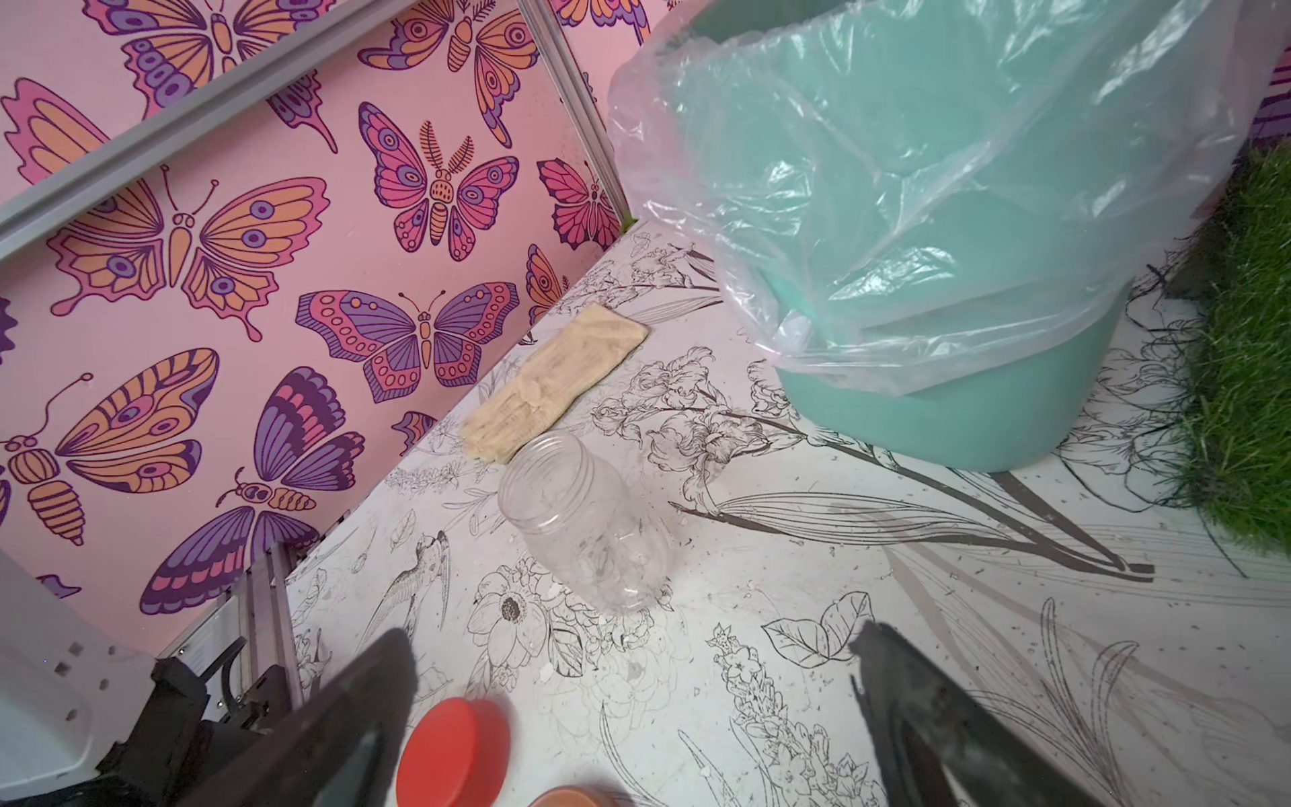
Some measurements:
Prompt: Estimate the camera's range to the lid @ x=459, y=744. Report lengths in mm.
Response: About 296 mm from the camera.

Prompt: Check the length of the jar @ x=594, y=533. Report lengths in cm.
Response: I make the jar @ x=594, y=533 about 14 cm.

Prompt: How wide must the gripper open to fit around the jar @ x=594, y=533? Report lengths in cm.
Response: Somewhere near 7 cm.

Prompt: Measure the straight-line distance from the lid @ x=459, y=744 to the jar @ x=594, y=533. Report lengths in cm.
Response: Best guess: 16 cm.

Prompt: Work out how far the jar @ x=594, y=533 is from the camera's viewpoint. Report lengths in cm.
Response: 27 cm, roughly.

